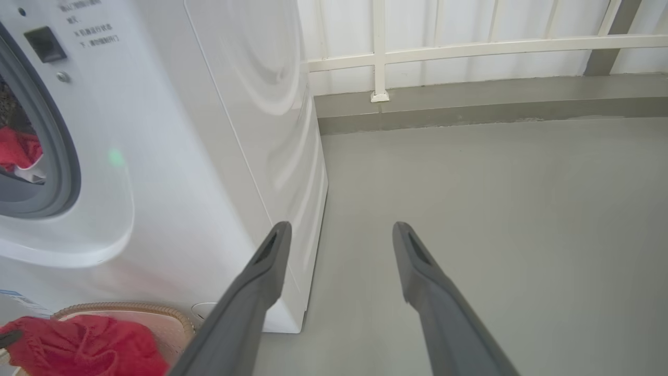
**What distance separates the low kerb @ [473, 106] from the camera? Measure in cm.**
Approximately 94.0 centimeters.

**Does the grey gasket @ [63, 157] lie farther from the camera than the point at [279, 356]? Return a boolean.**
False

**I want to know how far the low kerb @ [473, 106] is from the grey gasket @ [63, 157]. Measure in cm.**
approx 110.3 centimeters

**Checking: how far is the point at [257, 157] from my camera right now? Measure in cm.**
The depth is 30.0 centimeters.

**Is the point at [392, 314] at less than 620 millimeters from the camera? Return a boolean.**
True

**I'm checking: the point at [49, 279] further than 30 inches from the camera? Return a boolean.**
False

